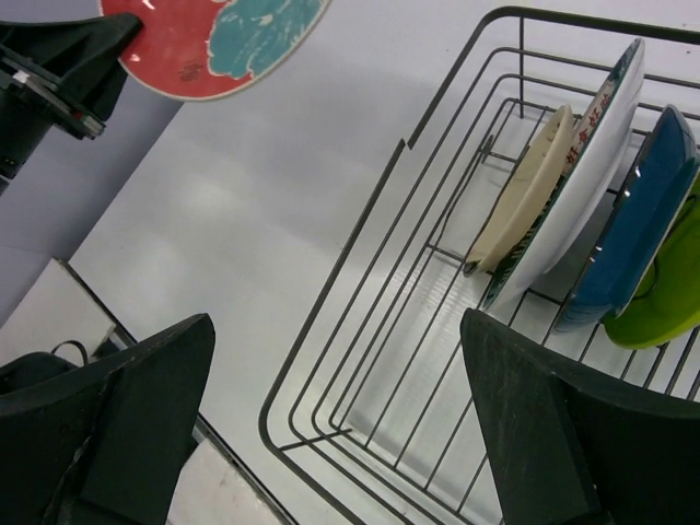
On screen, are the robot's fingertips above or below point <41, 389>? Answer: above
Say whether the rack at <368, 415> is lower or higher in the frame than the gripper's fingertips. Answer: lower
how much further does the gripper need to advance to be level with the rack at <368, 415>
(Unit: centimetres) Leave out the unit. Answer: 7.0
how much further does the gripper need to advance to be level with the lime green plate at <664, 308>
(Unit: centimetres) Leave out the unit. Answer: 6.9
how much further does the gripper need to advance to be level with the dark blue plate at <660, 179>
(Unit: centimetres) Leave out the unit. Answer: 11.0
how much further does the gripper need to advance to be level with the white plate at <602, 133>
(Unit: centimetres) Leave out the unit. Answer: 10.5
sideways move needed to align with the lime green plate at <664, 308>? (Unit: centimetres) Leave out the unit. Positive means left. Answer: -20.1
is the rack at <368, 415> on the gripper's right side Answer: yes
